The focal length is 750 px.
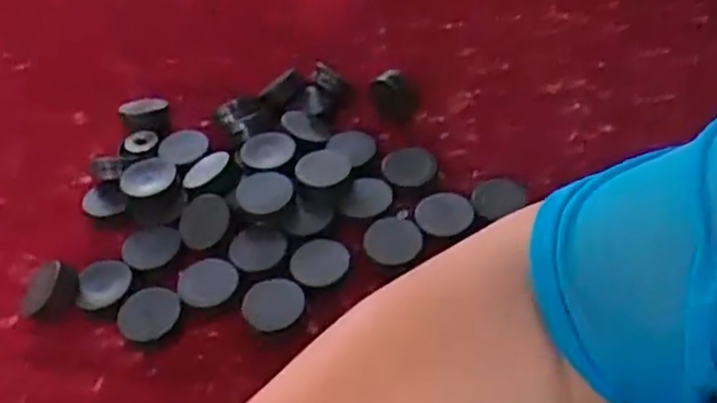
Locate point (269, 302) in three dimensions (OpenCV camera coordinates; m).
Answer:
(-0.046, 0.053, 0.395)

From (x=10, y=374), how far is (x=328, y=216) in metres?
0.185

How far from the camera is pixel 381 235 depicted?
416 millimetres

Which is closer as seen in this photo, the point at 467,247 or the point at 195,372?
the point at 467,247

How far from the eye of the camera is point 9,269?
0.439 m

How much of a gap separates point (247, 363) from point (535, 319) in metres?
0.148

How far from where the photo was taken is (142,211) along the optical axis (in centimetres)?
44.4

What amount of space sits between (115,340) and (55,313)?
39mm

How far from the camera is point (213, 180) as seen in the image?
0.446 meters

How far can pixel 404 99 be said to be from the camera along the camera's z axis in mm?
486

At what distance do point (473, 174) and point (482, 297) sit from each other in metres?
0.159

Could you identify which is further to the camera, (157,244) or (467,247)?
(157,244)

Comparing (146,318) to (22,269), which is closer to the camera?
(146,318)

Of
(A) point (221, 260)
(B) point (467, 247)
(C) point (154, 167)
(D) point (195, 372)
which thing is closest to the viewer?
(B) point (467, 247)

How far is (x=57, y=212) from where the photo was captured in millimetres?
452

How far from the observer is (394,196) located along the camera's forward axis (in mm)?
434

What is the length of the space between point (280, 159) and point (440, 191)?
0.314 feet

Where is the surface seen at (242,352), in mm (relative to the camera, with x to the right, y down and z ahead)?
(-59, 76, 379)

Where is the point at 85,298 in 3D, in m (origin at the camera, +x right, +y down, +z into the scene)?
(-0.148, 0.052, 0.408)

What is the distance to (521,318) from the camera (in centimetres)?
30.7

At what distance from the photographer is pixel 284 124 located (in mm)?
471

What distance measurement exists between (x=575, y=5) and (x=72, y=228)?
14.32 inches

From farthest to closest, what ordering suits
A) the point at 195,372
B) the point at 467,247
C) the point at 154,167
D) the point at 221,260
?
the point at 154,167
the point at 221,260
the point at 195,372
the point at 467,247
